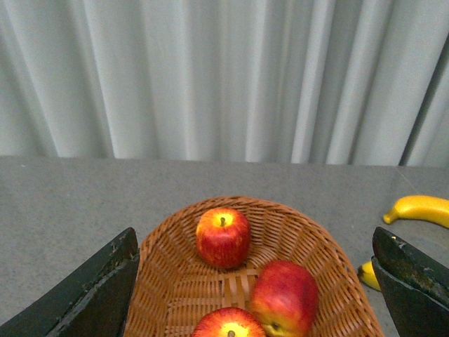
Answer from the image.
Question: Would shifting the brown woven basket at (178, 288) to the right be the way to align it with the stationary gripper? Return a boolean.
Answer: True

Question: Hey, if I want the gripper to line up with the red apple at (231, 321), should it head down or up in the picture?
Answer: down

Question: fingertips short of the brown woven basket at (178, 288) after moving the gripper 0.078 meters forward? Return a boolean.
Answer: True

